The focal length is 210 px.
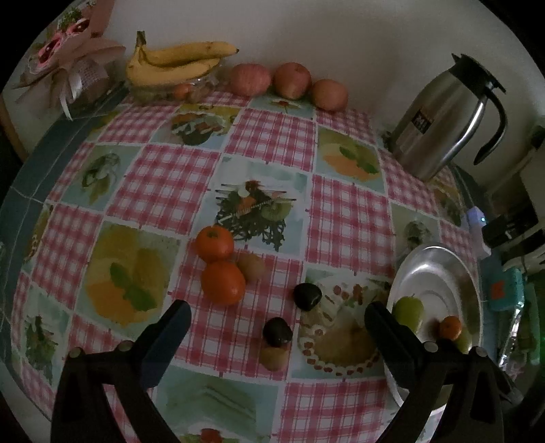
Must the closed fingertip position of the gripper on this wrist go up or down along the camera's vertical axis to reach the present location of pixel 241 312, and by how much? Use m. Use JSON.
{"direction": "down", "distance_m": 0.035}

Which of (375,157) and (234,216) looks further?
(375,157)

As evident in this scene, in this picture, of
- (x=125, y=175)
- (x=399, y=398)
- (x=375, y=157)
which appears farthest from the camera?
(x=375, y=157)

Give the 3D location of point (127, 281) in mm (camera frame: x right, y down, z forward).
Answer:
(-155, 43, 176)

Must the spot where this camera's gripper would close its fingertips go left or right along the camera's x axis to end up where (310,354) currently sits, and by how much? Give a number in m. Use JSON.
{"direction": "right", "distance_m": 0.034}

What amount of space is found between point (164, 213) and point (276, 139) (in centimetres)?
18.7

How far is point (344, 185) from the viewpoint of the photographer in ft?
0.898

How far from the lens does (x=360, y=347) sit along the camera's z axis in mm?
192

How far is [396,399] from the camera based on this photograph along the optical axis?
140 millimetres

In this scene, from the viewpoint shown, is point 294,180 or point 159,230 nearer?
point 159,230

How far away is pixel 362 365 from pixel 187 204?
0.875 ft

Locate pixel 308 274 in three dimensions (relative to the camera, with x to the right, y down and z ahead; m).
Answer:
(0.033, 0.036, 0.215)

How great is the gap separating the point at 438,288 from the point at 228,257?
0.294 m

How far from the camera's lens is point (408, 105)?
33.6 centimetres

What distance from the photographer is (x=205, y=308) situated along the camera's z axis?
0.183 meters

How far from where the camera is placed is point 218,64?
0.938ft

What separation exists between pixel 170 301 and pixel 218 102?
33.4 centimetres

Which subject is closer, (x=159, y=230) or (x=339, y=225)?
(x=159, y=230)

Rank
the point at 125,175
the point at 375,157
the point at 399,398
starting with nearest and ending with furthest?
the point at 399,398
the point at 125,175
the point at 375,157

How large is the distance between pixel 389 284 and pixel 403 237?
79mm

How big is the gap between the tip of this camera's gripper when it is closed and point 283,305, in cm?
7.4

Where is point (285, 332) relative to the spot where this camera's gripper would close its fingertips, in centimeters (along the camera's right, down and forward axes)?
(0.9, 4.6, 4.0)

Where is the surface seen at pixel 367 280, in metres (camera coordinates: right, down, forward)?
(0.106, 0.047, 0.224)

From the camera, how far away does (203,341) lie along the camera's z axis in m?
0.170

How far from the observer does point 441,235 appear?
0.919 ft

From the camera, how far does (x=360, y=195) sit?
0.894ft

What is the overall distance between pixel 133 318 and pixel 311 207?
0.235 m
